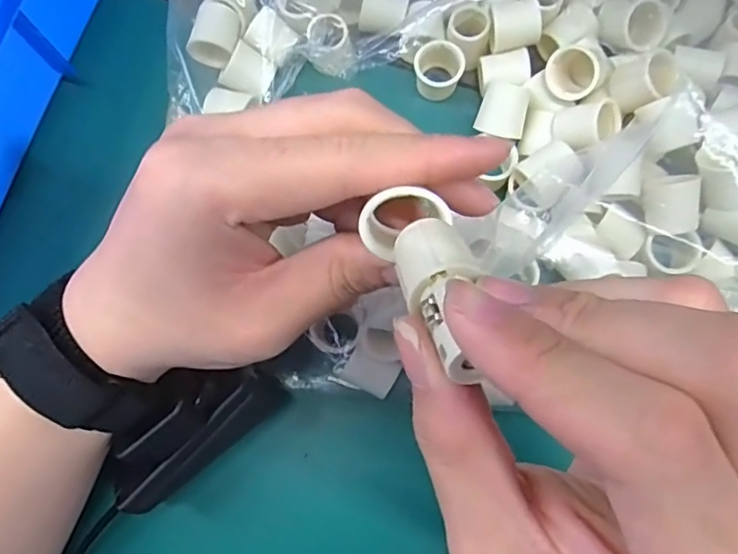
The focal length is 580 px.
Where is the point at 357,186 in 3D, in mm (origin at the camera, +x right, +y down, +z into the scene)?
(-3, -24, 155)

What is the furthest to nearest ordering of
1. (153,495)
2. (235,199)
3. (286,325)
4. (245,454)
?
1. (245,454)
2. (153,495)
3. (286,325)
4. (235,199)

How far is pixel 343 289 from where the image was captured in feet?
0.578

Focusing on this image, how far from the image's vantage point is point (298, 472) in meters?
0.265

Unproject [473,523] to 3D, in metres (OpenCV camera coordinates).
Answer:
(0.025, 0.058, 0.137)

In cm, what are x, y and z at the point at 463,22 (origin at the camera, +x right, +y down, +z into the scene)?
(4.7, -12.6, 28.6)

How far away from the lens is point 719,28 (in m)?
0.298

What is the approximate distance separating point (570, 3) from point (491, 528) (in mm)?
259

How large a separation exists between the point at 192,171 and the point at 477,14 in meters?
0.199

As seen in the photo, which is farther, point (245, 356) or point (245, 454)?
point (245, 454)

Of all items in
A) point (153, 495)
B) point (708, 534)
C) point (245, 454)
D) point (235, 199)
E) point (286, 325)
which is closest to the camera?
point (708, 534)

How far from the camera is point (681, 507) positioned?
0.098 m

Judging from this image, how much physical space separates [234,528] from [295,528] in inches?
1.11

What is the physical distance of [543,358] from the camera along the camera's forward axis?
0.352ft

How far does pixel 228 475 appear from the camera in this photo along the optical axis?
263mm

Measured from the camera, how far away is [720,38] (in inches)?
11.66

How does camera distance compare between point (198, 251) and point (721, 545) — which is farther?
point (198, 251)

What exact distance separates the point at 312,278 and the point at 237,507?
0.145m

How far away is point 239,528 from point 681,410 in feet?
0.726

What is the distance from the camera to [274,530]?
0.266 metres

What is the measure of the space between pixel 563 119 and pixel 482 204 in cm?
11.5

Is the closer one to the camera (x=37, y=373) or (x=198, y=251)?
(x=198, y=251)

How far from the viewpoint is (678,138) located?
0.818ft
